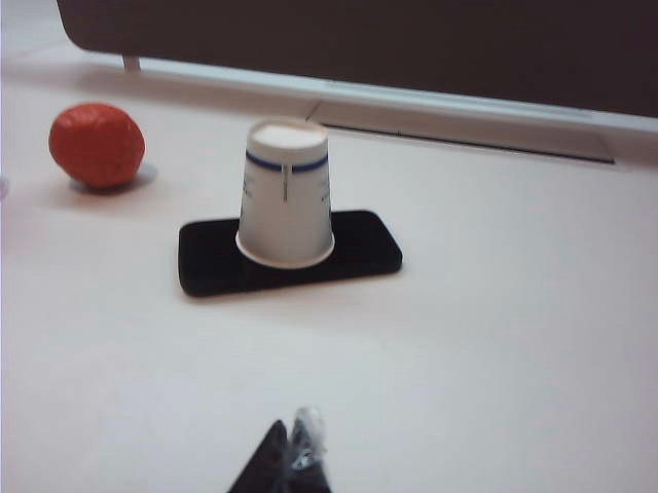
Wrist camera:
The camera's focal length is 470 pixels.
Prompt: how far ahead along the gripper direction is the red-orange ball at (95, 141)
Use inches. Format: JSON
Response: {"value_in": 12.3}

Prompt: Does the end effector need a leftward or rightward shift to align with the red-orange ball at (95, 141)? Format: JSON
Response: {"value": "left"}

